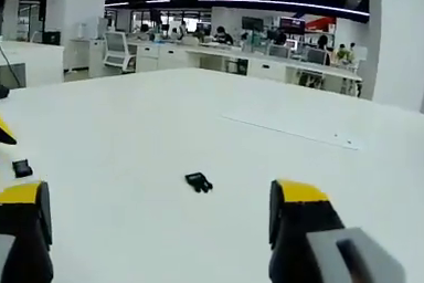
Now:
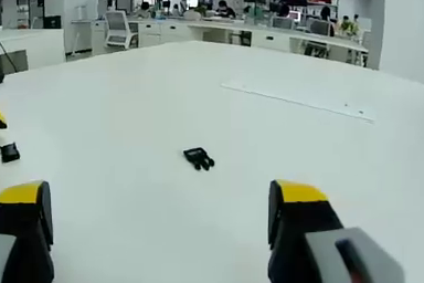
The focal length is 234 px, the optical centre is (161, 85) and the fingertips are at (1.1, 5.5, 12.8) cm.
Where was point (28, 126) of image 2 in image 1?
[36, 143]
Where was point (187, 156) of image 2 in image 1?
[188, 180]
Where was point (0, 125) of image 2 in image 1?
[10, 141]
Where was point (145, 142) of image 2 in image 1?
[148, 165]
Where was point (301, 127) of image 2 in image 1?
[292, 156]
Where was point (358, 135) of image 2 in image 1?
[349, 162]
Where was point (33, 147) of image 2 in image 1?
[42, 162]
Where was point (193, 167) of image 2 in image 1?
[194, 190]
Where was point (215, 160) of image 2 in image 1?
[213, 184]
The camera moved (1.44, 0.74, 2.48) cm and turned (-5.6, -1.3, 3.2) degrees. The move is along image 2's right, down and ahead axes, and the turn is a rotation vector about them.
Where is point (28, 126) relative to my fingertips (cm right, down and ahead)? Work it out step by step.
Same point in image 1: (36, 143)
Lens distortion: too large to triangulate
Estimated depth: about 26.0 cm
Right of the camera: about -17.0 cm
Down from the camera: about 5.2 cm
Offset = (right, down, depth) - fingertips = (-17.0, 5.2, 26.0) - (1.1, 5.5, 12.8) = (-18.1, -0.3, 13.2) cm
Between the fingers? no
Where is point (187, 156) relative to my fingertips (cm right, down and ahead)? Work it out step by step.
Same point in image 1: (188, 180)
Lens distortion: too large to triangulate
Estimated depth: about 21.0 cm
Right of the camera: about 2.4 cm
Down from the camera: about 6.6 cm
Offset = (right, down, depth) - fingertips = (2.4, 6.6, 21.0) - (1.1, 5.5, 12.8) = (1.3, 1.1, 8.2) cm
Between the fingers? no
